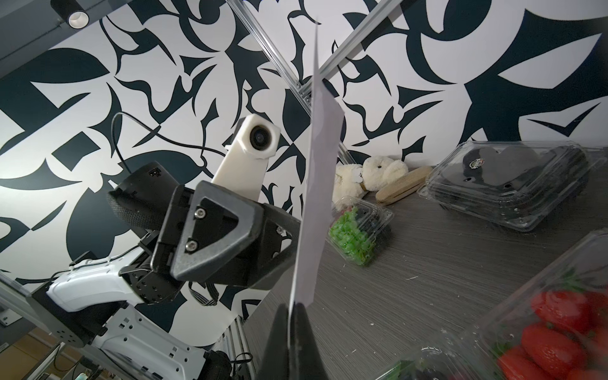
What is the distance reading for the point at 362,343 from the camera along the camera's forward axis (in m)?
0.399

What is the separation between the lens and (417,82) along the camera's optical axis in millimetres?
531

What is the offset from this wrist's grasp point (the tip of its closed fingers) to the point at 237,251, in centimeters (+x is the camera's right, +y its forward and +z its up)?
(-3.2, 2.4, 1.9)

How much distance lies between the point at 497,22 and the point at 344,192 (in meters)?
0.492

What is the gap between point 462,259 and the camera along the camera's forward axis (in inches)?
14.98

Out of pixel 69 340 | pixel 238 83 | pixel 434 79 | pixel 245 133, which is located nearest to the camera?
pixel 245 133

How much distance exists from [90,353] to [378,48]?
0.863 metres

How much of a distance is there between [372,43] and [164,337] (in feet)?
2.573

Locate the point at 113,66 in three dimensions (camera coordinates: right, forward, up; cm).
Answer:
(-52.8, 62.5, 34.7)

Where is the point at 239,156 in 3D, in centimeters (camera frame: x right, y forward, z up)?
(-4.6, 18.4, 2.9)

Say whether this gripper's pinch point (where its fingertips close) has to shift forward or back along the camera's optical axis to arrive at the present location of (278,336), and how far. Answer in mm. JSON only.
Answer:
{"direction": "back", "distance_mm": 20}

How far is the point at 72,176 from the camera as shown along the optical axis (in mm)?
594

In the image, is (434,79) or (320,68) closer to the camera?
(434,79)

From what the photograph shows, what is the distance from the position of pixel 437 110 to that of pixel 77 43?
39.18 inches

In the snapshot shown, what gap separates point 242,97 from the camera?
30.24 inches

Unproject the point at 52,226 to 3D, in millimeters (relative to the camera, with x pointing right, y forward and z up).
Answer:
(-660, 580, -89)

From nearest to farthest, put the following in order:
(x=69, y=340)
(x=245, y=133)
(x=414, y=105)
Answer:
(x=245, y=133), (x=69, y=340), (x=414, y=105)

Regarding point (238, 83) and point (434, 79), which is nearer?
point (434, 79)

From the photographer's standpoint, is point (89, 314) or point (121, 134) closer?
point (89, 314)

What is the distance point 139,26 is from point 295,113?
21.68 inches

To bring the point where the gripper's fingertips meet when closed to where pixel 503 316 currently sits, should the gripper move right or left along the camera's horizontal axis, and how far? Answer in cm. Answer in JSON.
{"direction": "right", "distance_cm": 23.9}

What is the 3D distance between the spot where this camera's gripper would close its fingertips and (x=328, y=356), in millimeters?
425

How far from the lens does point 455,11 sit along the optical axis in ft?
1.306

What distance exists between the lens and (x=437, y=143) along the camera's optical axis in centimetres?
60.5

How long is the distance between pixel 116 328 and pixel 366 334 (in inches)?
18.09

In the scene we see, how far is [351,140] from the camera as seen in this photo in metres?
0.853

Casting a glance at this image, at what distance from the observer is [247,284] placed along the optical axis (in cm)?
17.1
